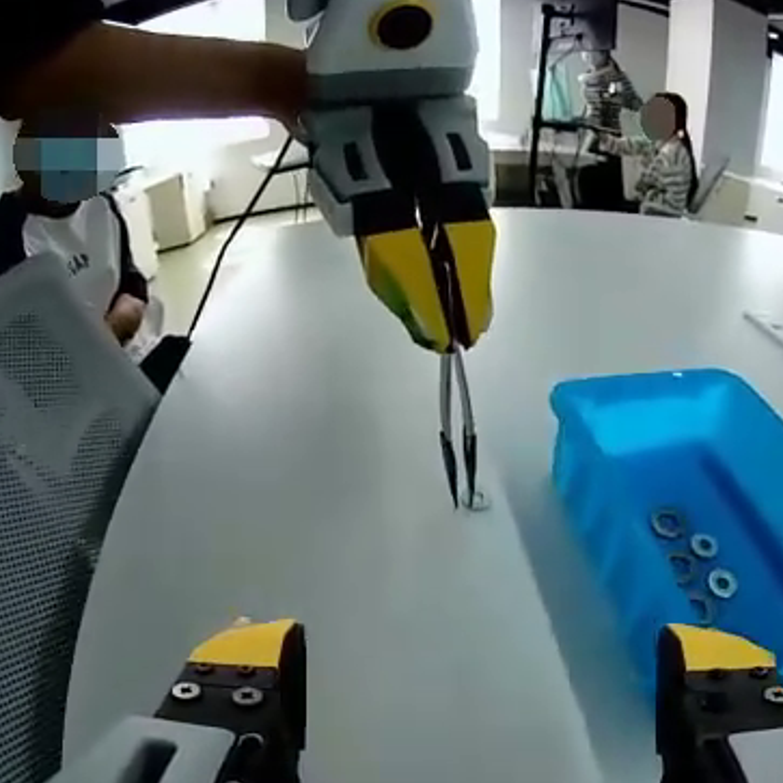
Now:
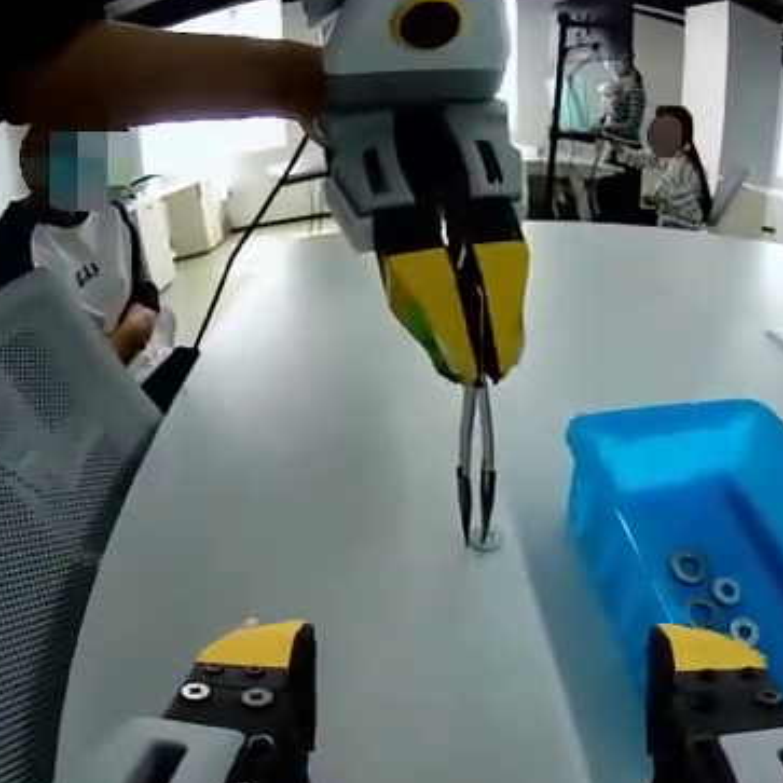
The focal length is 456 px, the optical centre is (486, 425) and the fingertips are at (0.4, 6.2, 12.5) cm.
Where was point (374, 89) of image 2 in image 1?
[352, 87]
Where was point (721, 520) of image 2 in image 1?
[698, 481]
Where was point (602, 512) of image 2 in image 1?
[586, 472]
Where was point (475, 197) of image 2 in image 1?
[446, 182]
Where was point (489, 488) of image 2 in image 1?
[471, 451]
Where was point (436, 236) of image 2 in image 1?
[411, 218]
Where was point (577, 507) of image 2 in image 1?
[561, 468]
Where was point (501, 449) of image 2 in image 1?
[483, 415]
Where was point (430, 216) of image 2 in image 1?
[406, 202]
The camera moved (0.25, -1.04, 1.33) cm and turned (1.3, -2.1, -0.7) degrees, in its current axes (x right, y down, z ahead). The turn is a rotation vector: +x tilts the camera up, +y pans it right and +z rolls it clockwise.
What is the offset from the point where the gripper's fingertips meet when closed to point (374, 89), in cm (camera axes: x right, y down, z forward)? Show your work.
Same point in image 1: (352, 87)
Lens distortion: too large to triangulate
Depth: about 14.2 cm
Right of the camera: about -4.5 cm
Down from the camera: about -13.4 cm
Offset = (right, down, depth) - fingertips = (-4.5, -13.4, 14.2) - (0.4, 6.2, 12.5) = (-4.9, -19.6, 1.7) cm
Between the fingers? no
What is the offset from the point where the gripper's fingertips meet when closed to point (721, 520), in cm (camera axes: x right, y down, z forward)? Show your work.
Same point in image 1: (698, 481)
Lens distortion: too large to triangulate
Depth: about 21.8 cm
Right of the camera: about 12.6 cm
Down from the camera: about 5.1 cm
Offset = (right, down, depth) - fingertips = (12.6, 5.1, 21.8) - (0.4, 6.2, 12.5) = (12.2, -1.1, 9.3) cm
Between the fingers? no
